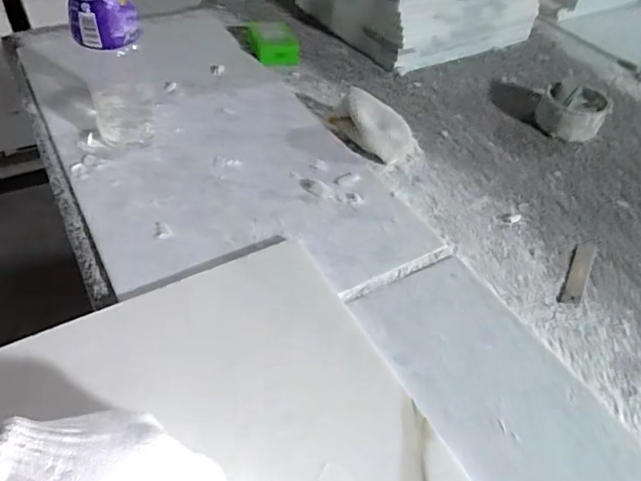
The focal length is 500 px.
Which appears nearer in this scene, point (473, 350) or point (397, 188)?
point (473, 350)

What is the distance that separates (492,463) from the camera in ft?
1.17

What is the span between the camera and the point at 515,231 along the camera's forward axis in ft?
1.72

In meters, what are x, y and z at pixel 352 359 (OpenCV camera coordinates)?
(0.025, 0.096, 0.402)

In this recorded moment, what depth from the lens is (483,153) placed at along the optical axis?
0.61 metres

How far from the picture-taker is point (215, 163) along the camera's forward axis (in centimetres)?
56.0

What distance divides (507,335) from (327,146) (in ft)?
0.98

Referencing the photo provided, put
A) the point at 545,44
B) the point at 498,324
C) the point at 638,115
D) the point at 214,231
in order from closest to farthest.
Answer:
the point at 498,324 < the point at 214,231 < the point at 638,115 < the point at 545,44

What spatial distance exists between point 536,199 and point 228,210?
0.34 metres

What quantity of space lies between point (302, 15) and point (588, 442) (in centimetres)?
78.0

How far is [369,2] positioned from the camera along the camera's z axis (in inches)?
29.23

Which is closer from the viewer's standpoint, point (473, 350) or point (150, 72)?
point (473, 350)

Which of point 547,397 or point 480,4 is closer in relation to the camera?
point 547,397

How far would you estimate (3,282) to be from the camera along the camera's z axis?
1.63 metres

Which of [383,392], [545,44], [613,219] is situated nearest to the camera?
[383,392]

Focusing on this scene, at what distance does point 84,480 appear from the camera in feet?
0.77

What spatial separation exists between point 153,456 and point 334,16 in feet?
2.46

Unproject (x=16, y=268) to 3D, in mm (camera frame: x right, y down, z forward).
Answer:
(-989, 89, 1616)

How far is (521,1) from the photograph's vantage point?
75.7 cm

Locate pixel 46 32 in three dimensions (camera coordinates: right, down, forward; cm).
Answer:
(-42.6, -32.3, 77.0)

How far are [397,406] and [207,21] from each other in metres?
0.72

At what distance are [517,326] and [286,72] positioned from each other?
46.7cm

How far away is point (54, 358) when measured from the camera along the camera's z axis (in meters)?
0.39
